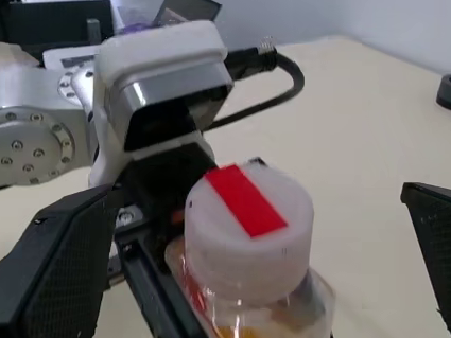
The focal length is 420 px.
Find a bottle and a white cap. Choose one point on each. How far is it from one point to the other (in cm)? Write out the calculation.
Bottle: pixel (239, 262), depth ≈ 11.4 cm
White cap: pixel (260, 268), depth ≈ 11.6 cm
Difference in the image plane ≈ 0.6 cm
Depth difference = 11.6 − 11.4 = 0.2 cm
Straight-line distance = √(difference in the image plane² + depth difference²) = √(0.6² + 0.2²) = 0.6 cm
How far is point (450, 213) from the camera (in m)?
0.085
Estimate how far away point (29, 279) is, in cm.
6.1
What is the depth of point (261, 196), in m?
0.127
